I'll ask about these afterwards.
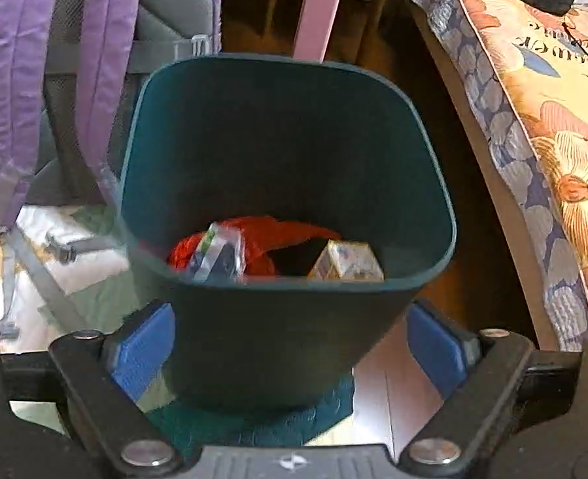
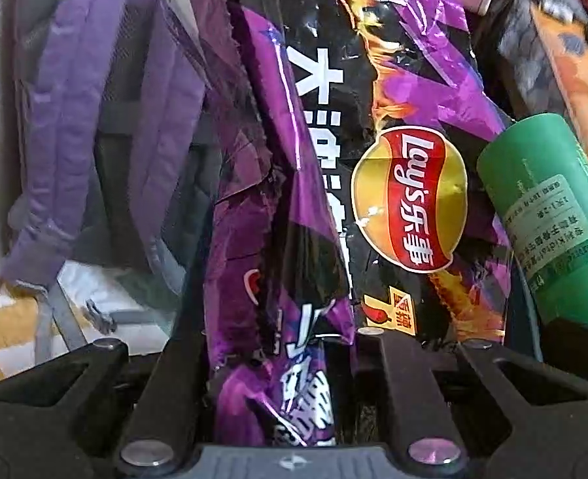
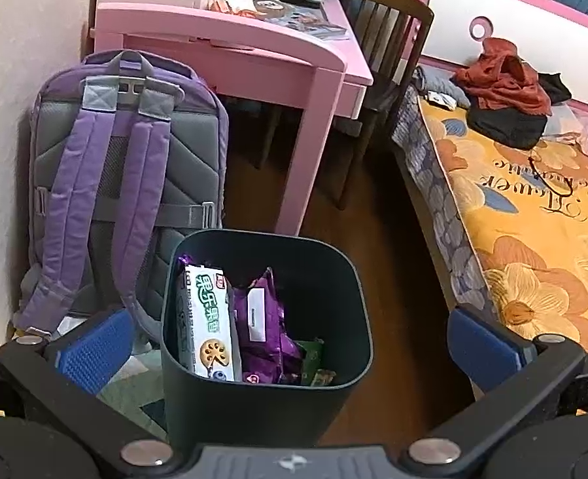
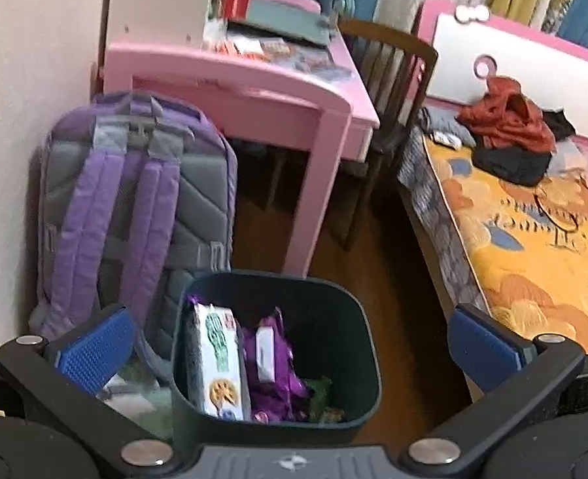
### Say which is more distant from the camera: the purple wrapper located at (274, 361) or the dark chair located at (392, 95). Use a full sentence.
Measured from the camera, the farther of the purple wrapper located at (274, 361) and the dark chair located at (392, 95) is the dark chair.

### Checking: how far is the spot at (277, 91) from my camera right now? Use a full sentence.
The z-distance from the camera to the spot at (277, 91) is 87.0 centimetres.

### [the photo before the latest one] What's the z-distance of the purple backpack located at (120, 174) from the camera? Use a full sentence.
From the look of it, the purple backpack located at (120, 174) is 66.1 centimetres from the camera.

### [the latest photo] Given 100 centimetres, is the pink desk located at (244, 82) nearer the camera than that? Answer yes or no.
Yes

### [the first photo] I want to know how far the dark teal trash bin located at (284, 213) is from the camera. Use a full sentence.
The estimated depth of the dark teal trash bin located at (284, 213) from the camera is 53.3 centimetres.

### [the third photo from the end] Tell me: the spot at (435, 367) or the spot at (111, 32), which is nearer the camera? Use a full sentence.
Between the spot at (435, 367) and the spot at (111, 32), the one that comes first in depth is the spot at (435, 367).

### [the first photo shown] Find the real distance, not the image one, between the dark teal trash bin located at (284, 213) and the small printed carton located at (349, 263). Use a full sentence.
The actual distance between the dark teal trash bin located at (284, 213) and the small printed carton located at (349, 263) is close to 13.4 centimetres.

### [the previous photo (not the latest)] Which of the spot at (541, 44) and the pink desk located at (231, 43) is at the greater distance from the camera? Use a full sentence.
Between the spot at (541, 44) and the pink desk located at (231, 43), the object deeper in the scene is the spot at (541, 44).

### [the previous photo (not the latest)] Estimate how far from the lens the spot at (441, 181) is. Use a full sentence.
From where the picture was taken, the spot at (441, 181) is about 143.0 centimetres away.

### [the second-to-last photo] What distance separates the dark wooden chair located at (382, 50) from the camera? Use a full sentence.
The distance between the lens and the dark wooden chair located at (382, 50) is 180.5 centimetres.

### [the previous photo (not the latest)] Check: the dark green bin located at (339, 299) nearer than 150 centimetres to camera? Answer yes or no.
Yes

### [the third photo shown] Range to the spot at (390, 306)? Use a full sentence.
The distance between the lens and the spot at (390, 306) is 147.2 centimetres.

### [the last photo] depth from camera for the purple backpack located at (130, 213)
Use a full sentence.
In camera coordinates, the purple backpack located at (130, 213) has a depth of 67.7 centimetres.

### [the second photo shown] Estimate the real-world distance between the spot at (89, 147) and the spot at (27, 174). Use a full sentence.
In the real scene, the spot at (89, 147) and the spot at (27, 174) are separated by 7.4 centimetres, point to point.

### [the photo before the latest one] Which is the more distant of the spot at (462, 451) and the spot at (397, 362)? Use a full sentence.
Of the spot at (462, 451) and the spot at (397, 362), the one with the larger depth is the spot at (397, 362).

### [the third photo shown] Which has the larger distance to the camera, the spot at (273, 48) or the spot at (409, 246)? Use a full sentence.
Of the spot at (273, 48) and the spot at (409, 246), the one farther from the camera is the spot at (409, 246).

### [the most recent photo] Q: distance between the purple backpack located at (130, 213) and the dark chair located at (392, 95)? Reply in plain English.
Straight-line distance, the purple backpack located at (130, 213) to the dark chair located at (392, 95): 141.0 centimetres.

